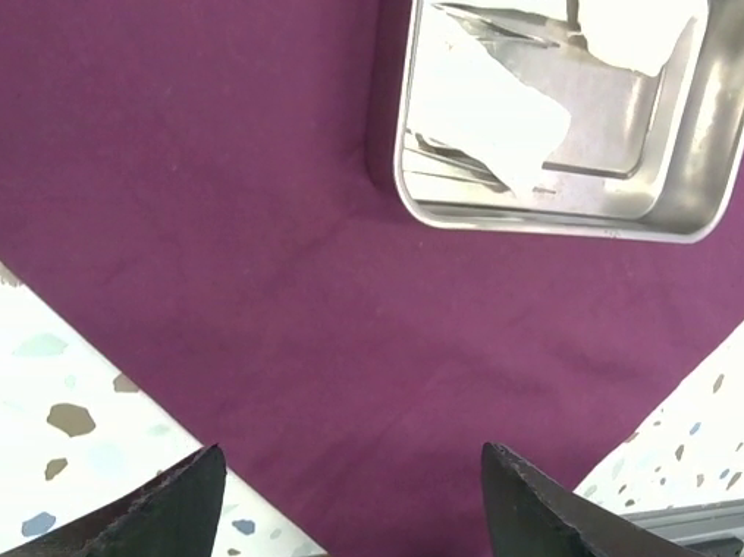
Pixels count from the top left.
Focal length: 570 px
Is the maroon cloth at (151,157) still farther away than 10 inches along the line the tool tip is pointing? Nope.
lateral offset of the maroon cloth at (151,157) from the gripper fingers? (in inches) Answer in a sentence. My estimate is 3.5 inches left.
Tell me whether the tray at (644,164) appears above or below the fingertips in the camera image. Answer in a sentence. The tray at (644,164) appears above the fingertips in the camera image.
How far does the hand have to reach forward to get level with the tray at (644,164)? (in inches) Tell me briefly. Still 10.1 inches.
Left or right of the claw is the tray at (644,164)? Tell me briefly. Right!
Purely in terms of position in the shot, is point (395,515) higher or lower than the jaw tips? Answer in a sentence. In the shot, point (395,515) appears lower than the jaw tips.
